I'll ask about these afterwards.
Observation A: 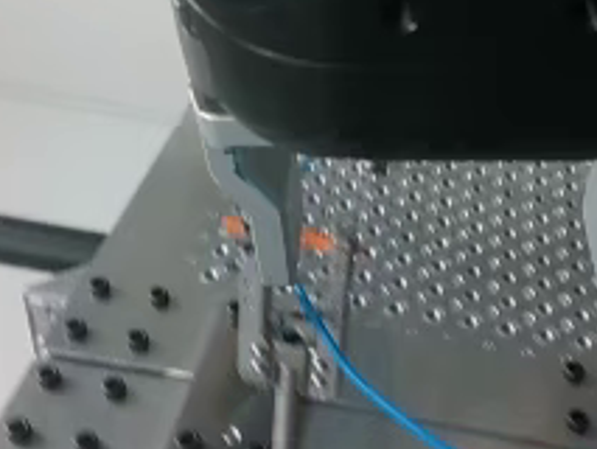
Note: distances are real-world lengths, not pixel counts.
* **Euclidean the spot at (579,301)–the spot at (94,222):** 48.5 inches
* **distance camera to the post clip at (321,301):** 17.6 inches
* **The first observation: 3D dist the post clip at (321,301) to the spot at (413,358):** 2.3 inches
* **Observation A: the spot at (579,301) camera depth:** 18.0 inches
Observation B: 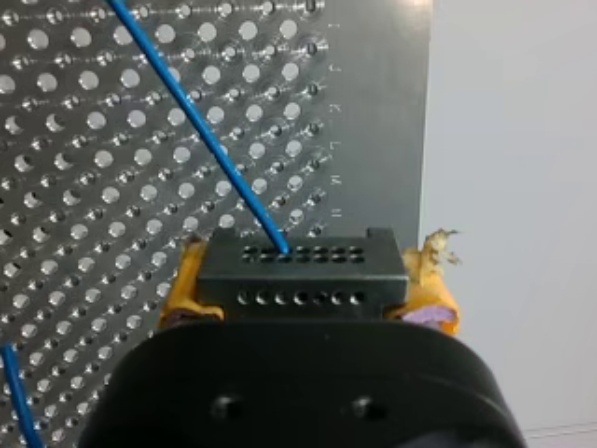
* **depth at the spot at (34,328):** 13.5 inches
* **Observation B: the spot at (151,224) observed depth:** 12.7 inches
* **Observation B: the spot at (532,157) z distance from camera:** 19.1 inches
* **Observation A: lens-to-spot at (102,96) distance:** 71.4 inches
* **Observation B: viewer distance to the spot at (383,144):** 12.4 inches
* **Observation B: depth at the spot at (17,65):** 11.2 inches
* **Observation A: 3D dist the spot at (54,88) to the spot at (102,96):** 4.0 inches
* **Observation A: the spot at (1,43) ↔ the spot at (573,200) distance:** 59.6 inches
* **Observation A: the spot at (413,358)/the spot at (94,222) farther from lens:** The spot at (94,222)
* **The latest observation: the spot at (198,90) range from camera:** 11.6 inches
